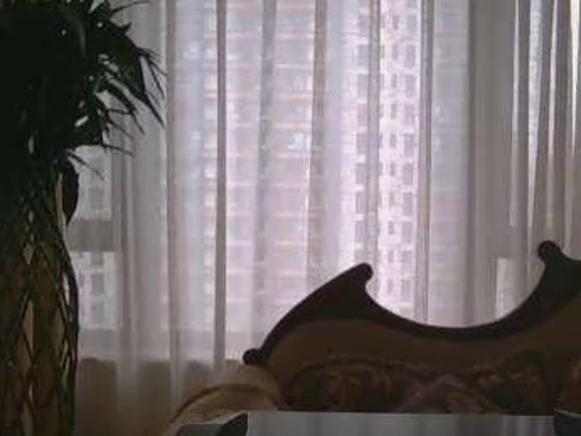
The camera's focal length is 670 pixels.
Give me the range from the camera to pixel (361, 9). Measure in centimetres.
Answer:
approx. 251.6 centimetres
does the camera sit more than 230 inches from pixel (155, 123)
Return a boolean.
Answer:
false
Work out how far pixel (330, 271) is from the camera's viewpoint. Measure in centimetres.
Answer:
approx. 248.6 centimetres
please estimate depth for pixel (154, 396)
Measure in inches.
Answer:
approx. 101.4 inches
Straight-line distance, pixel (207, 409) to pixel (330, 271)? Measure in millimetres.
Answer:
approx. 1053 millimetres
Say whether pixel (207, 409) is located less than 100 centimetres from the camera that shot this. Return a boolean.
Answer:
false
